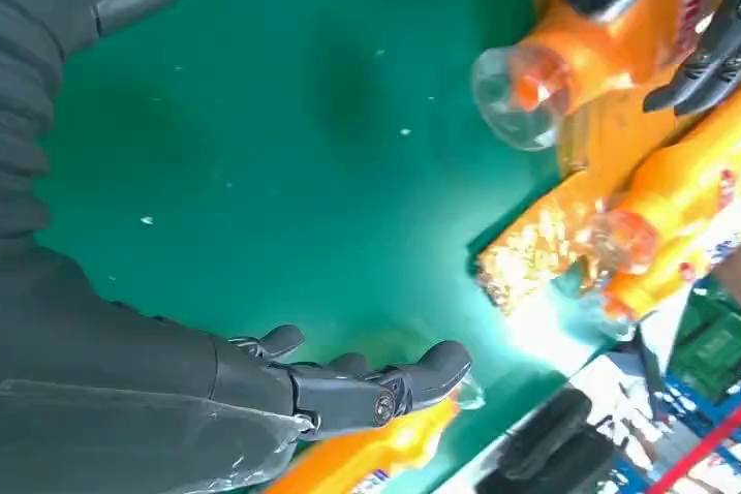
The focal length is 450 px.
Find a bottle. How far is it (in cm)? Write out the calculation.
Pixel: (698, 174)
Opposite edges: (684, 137), (734, 199)
Size in the image = sqrt((734 - 684)**2 + (199 - 137)**2) = 80 px
Actual size ~ 7.2 cm
Depth = focal length * actual size / size in the image = 450 * 7.2 / 80 = 40.5 cm
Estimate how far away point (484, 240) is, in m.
0.39
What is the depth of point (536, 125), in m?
0.25
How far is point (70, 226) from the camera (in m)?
0.21
